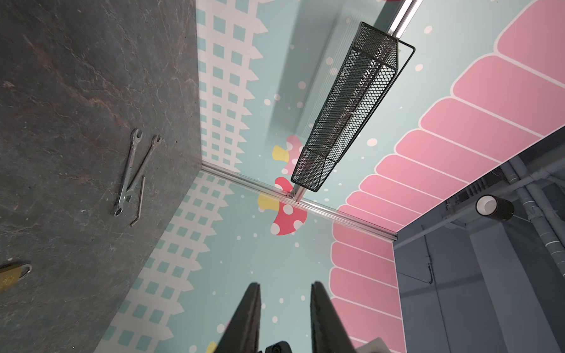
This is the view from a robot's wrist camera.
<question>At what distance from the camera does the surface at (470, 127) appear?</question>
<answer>57.5 cm</answer>
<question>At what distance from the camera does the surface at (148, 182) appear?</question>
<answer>50.7 cm</answer>
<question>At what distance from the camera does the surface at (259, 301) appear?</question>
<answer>8.6 cm</answer>
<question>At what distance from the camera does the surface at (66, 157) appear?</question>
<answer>28.3 cm</answer>
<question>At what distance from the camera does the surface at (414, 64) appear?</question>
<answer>49.7 cm</answer>
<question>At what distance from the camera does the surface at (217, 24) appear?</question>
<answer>51.5 cm</answer>
